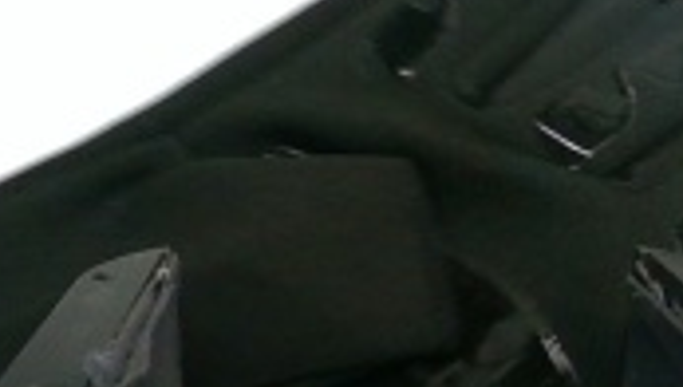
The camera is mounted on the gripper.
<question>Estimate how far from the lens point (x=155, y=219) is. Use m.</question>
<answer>Around 0.127 meters</answer>
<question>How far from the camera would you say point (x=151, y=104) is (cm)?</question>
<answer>Around 15.2 centimeters</answer>
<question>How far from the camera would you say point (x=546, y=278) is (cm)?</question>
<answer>Around 12.0 centimeters</answer>
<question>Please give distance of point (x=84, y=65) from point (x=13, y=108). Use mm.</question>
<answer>Around 15 millimeters</answer>
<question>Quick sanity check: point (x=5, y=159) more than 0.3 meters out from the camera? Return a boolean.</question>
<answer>False</answer>
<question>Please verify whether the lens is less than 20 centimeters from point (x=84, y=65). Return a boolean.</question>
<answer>True</answer>
